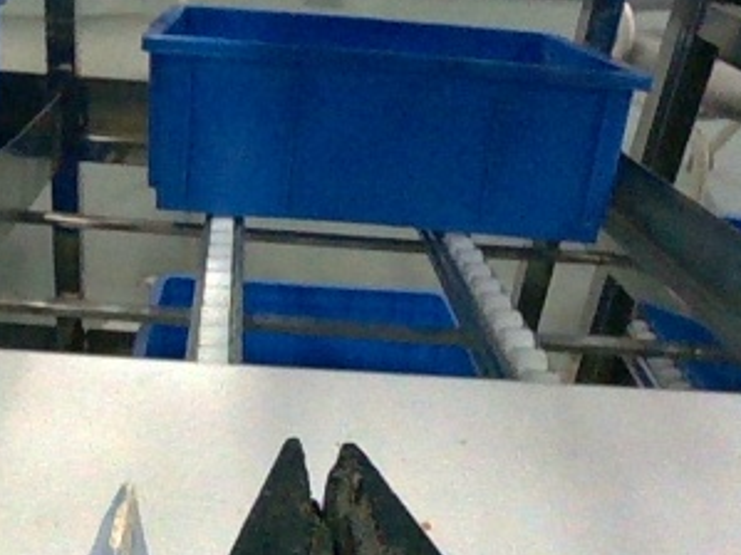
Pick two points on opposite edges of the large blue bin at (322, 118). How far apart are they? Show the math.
Actual size ≈ 43.5 cm
Edges: (149, 105), (621, 141)
Size in pixels = sqrt((621 - 149)^2 + (141 - 105)^2) = 473 px
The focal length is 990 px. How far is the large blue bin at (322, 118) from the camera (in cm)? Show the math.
Distance from the camera = focal length * actual size / size in pixels = 990 * 43.5 / 473 = 91.0 cm
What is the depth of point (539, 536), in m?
0.453
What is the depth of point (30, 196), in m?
1.031
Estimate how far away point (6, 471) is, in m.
0.473
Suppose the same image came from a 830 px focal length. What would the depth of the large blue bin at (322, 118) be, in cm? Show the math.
Distance from the camera = focal length * actual size / size in pixels = 830 * 43.5 / 473 = 76.3 cm
